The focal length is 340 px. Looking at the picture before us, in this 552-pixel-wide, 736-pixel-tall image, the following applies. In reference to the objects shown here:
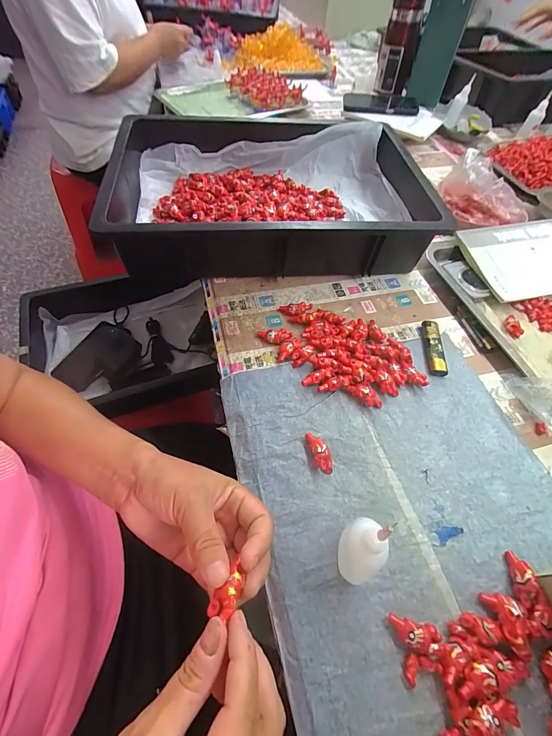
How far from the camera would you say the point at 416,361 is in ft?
1.358

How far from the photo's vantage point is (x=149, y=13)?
1.435 m

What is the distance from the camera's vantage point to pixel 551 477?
0.346m

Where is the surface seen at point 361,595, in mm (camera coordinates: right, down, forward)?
(69, 185, 279)

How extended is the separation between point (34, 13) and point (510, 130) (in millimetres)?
1193

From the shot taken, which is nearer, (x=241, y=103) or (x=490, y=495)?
(x=490, y=495)

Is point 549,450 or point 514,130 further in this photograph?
point 514,130

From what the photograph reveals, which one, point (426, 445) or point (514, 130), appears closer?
point (426, 445)

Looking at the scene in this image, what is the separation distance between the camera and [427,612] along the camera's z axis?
27.6cm

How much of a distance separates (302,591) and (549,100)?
1.044 metres

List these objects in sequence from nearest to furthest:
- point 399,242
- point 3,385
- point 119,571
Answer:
1. point 3,385
2. point 119,571
3. point 399,242

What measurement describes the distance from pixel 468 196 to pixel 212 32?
132.3 cm

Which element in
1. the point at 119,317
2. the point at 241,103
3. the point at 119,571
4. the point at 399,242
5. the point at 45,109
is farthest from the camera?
the point at 45,109

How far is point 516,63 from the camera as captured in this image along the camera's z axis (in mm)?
964

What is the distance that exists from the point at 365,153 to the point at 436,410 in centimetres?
49.0

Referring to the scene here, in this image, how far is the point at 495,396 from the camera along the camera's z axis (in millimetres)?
399

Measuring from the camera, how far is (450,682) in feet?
0.800

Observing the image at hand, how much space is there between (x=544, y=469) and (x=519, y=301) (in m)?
0.242

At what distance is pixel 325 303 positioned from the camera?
459mm

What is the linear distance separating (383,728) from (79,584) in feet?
0.878

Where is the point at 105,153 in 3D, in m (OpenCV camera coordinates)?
(-0.534, -0.671, 1.029)

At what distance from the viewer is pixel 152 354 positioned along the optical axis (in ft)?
2.258

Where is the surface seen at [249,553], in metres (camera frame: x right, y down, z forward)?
(-0.017, 0.122, 0.223)
